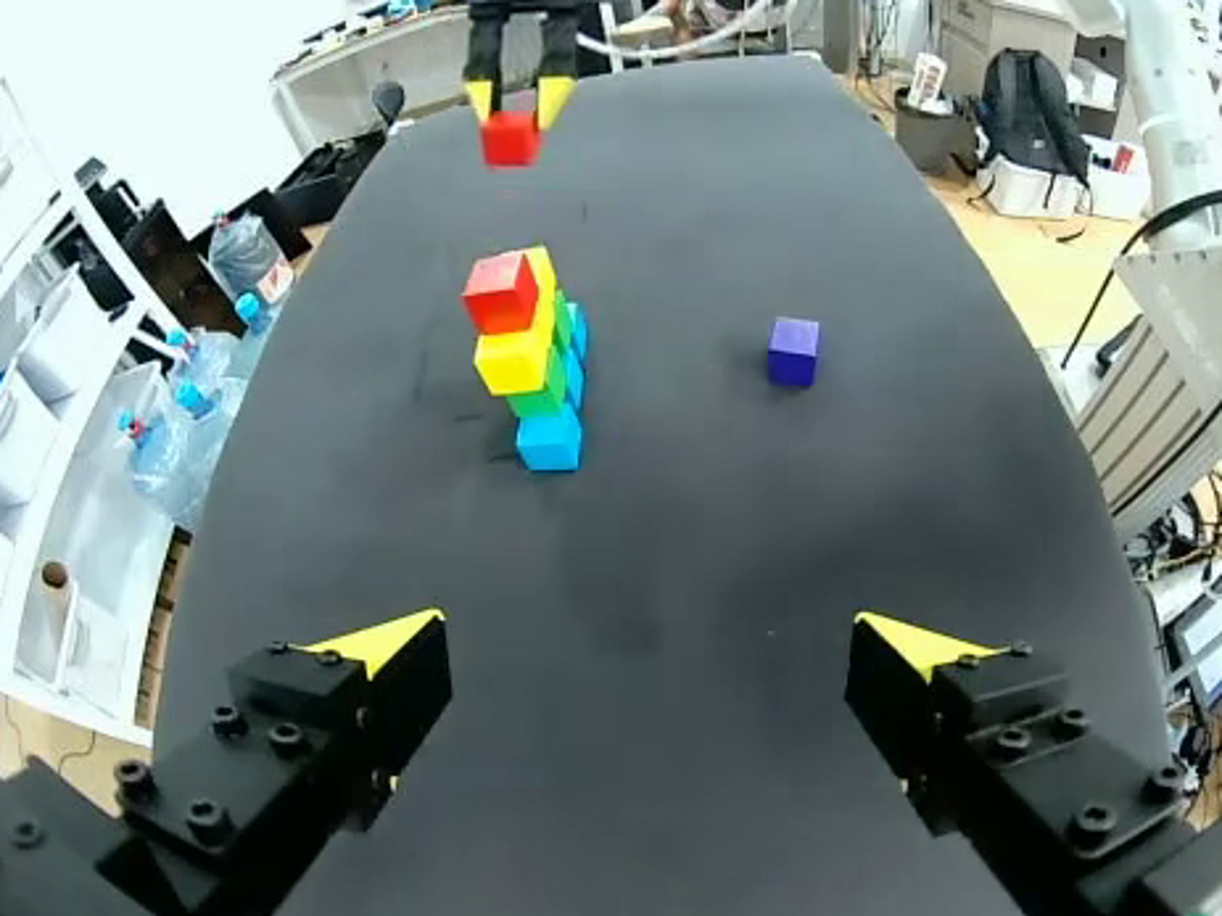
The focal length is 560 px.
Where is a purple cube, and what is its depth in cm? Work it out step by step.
Location: (795, 349)
Edges: (793, 320), (793, 389)
Size in pixels = 389 − 320 = 69 px
Real size ≈ 4.4 cm
Distance from the camera = focal length × real size / size in pixels = 560 × 4.4 / 69 = 35.7 cm
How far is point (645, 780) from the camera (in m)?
0.229
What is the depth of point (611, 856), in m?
0.207
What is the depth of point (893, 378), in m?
0.344
